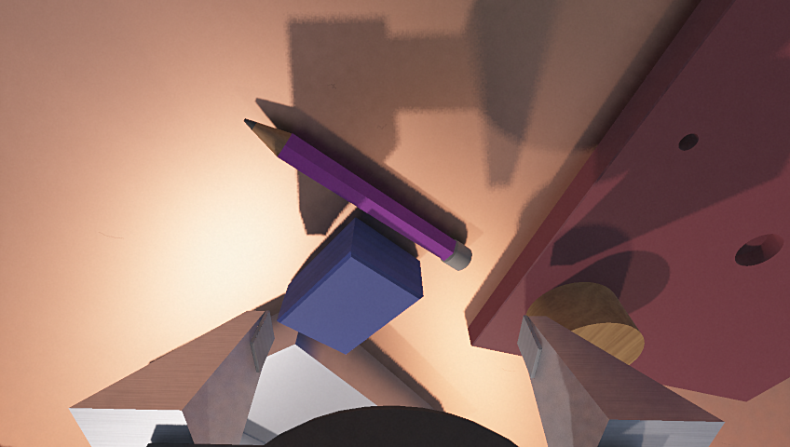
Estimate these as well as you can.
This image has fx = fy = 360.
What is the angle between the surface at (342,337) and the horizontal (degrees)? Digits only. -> 0
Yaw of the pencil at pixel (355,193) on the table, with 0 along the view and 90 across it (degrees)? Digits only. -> 51
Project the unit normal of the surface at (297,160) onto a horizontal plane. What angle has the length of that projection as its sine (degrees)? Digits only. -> 1
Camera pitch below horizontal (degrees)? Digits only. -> 54
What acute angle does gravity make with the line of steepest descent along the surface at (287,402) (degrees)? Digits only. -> 90
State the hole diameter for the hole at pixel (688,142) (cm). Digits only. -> 0.6
